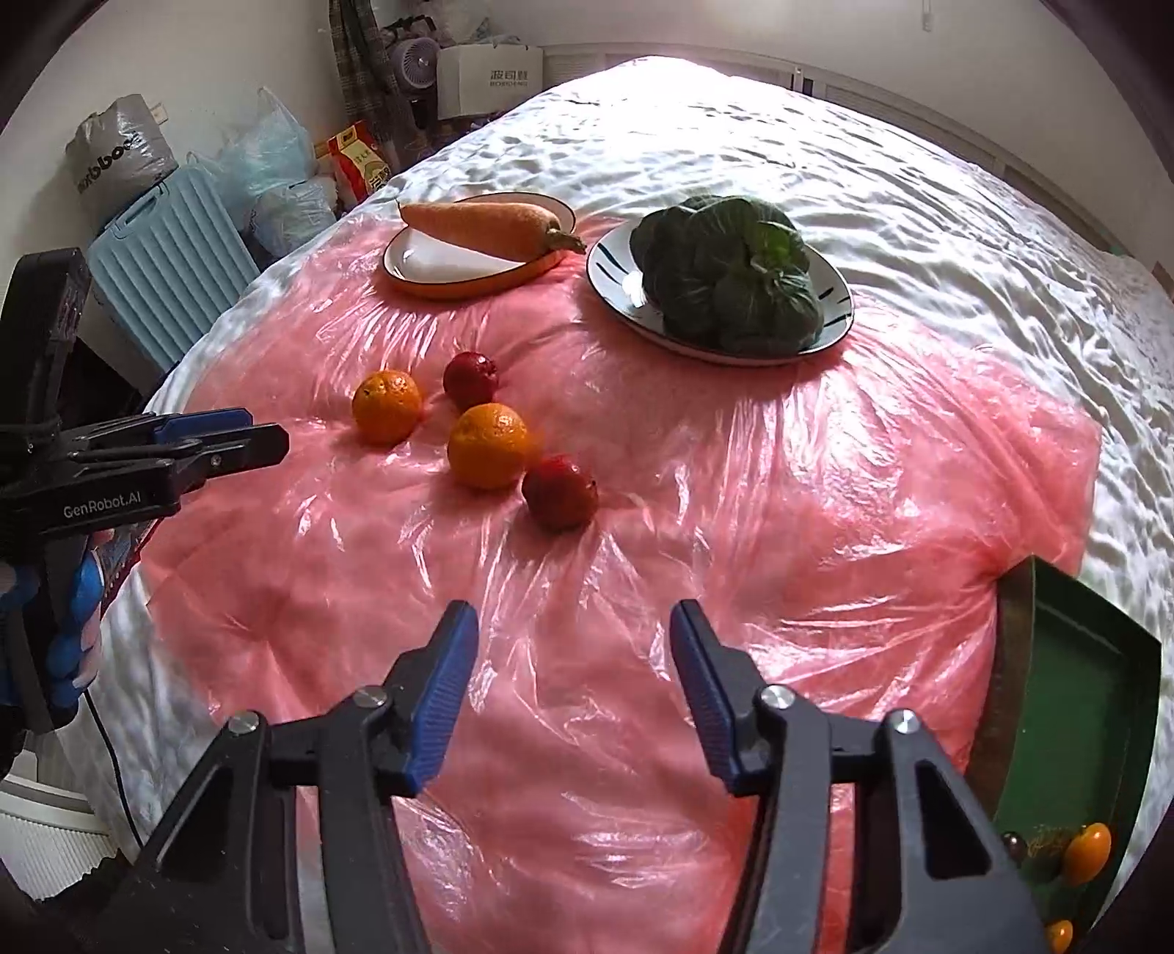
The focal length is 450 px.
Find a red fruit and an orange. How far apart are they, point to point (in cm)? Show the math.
Red fruit: at (560, 492), depth ≈ 19.7 cm
Orange: at (491, 445), depth ≈ 21.5 cm
Difference in the image plane ≈ 4.0 cm
Depth difference = 21.5 − 19.7 = 1.8 cm
Straight-line distance = √(difference in the image plane² + depth difference²) = √(4.0² + 1.8²) = 4.4 cm
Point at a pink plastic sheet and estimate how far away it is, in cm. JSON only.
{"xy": [841, 505], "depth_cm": 18.5}
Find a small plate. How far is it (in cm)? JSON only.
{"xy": [613, 273], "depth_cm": 30.7}
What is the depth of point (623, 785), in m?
0.142
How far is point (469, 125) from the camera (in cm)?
133.4
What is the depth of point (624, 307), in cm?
29.1
